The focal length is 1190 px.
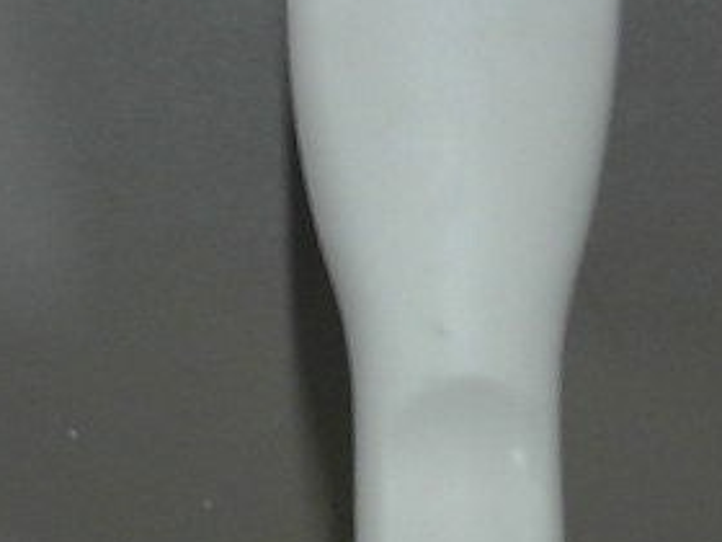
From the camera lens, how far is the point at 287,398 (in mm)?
203

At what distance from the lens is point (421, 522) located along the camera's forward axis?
14.4cm

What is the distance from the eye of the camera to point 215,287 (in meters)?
0.201

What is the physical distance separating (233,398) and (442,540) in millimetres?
68

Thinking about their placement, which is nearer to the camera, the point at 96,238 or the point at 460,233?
the point at 460,233

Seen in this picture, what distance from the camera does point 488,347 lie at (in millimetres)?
145

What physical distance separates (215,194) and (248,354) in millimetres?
28

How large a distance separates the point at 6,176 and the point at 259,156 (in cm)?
4.3

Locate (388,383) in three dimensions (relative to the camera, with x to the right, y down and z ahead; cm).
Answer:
(0.3, 1.4, 14.7)

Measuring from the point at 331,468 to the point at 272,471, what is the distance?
0.010 meters

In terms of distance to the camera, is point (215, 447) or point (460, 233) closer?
point (460, 233)

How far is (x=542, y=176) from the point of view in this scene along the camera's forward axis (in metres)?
0.146

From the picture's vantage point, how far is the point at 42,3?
0.196 m

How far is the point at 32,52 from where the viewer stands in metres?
0.197

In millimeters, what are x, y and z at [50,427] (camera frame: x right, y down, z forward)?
(-53, 27, 203)

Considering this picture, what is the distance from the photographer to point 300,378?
0.664ft

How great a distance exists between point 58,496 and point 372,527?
3.06 inches

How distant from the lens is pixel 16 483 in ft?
0.670

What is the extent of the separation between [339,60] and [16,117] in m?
0.075

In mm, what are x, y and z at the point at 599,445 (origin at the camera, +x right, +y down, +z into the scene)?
(40, 29, 203)

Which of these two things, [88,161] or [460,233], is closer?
[460,233]
